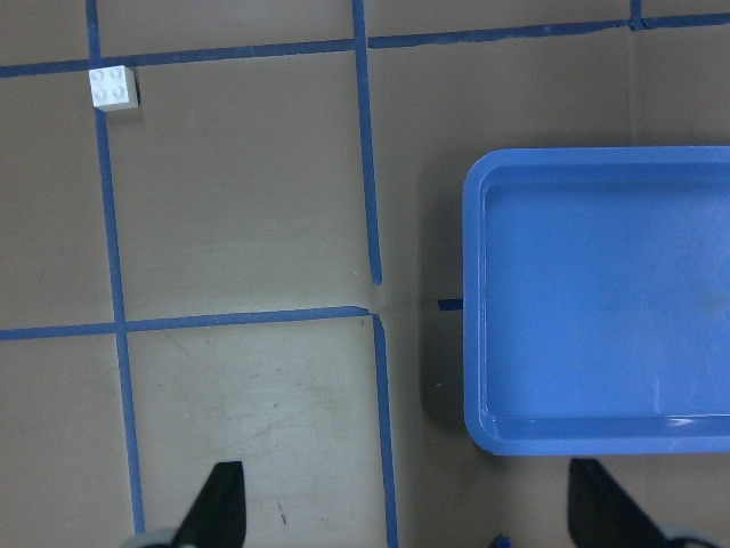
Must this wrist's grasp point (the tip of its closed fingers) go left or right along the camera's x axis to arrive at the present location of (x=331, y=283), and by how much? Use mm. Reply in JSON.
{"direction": "left", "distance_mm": 46}

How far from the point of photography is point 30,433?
50.2 centimetres

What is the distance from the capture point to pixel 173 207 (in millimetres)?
487

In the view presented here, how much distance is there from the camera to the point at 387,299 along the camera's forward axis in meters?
0.49

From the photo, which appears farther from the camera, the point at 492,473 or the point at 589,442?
the point at 492,473

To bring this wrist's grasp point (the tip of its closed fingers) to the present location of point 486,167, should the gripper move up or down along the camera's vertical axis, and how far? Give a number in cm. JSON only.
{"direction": "up", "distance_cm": 15.0}

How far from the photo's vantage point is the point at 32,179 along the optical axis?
1.600 ft

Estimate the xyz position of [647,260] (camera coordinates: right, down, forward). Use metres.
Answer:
(0.254, -0.014, 0.481)

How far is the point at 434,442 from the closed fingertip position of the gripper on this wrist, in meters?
0.35

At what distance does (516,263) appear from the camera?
1.586 ft

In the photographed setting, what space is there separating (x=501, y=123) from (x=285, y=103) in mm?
196

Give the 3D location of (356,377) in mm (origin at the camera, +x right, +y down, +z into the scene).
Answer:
(-11, 94, 494)

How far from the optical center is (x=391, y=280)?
0.49 metres

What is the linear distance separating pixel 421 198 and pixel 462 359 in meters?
0.15

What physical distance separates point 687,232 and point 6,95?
0.64 meters

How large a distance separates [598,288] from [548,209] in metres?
0.09

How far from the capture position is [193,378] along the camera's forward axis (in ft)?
1.63

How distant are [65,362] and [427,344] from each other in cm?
34.0

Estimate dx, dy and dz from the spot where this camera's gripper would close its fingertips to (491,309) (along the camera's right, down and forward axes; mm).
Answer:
(101, -26, 326)

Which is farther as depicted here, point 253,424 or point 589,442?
point 253,424

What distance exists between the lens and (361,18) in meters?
0.47

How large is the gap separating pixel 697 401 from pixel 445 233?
281 mm

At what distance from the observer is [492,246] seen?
0.48m

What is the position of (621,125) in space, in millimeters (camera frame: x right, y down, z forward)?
(228, -136, 476)
